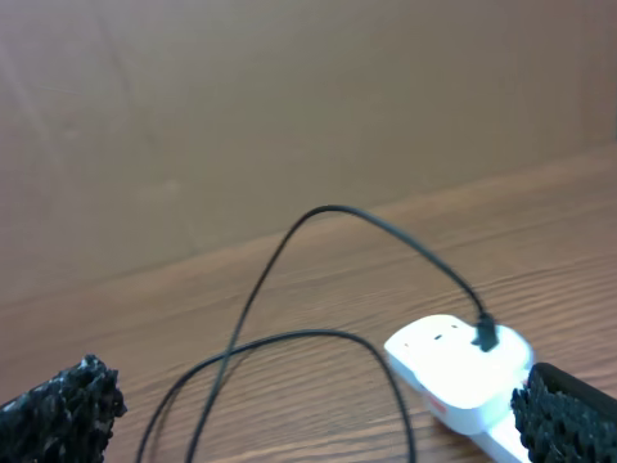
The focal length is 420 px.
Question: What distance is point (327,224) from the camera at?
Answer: 61.5 cm

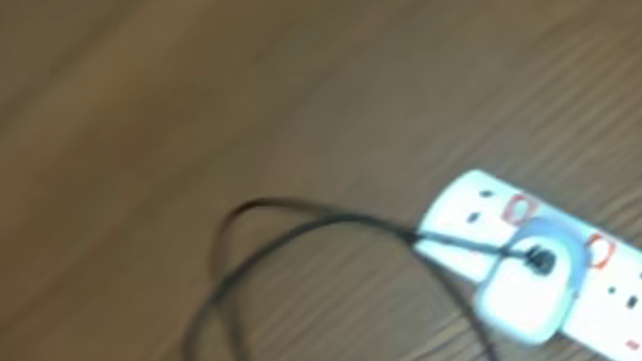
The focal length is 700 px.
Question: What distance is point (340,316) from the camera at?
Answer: 49.4 cm

